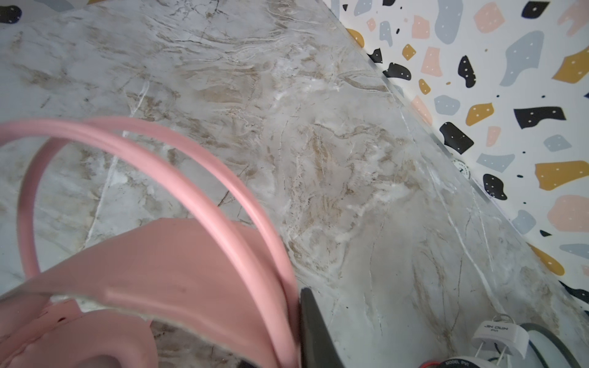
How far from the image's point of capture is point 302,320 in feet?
0.247

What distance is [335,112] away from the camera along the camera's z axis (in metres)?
0.333

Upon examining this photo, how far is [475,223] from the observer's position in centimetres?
32.1

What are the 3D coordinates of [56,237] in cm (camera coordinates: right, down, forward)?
(-24.5, 5.4, 21.7)

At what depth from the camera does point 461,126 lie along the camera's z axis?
13.71 inches

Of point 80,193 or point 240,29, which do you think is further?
point 240,29

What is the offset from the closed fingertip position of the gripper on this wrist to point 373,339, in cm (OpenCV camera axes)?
(10.0, 12.4, 15.1)

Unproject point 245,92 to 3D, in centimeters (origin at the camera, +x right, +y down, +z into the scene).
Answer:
(-6.7, -12.7, 31.2)

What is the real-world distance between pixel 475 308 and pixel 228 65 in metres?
0.481

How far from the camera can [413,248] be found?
11.37 inches

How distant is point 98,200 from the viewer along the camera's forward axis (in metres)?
0.234

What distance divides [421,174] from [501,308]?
198mm

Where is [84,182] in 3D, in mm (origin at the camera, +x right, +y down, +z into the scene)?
(-235, 1, 237)

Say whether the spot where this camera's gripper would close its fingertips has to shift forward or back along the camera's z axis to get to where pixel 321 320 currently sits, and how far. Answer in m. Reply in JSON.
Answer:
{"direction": "back", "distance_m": 0.020}

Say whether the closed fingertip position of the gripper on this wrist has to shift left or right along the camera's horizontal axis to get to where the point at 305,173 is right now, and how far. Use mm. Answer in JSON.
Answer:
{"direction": "right", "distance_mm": 23}

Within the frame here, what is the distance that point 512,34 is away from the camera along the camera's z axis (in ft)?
0.838

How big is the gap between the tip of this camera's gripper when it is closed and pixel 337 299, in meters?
0.186

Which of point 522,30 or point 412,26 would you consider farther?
point 412,26

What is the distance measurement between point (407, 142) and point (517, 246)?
0.736 ft

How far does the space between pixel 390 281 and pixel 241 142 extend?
26.3 cm

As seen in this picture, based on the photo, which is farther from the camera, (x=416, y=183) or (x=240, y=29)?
(x=240, y=29)

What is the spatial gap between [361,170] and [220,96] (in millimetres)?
232

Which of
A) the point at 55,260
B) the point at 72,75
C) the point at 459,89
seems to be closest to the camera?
the point at 55,260

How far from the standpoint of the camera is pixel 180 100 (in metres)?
0.288

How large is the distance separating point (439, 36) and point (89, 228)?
517 mm

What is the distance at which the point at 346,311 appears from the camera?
24.8cm

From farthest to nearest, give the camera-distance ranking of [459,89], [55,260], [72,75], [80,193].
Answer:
[459,89] → [72,75] → [80,193] → [55,260]
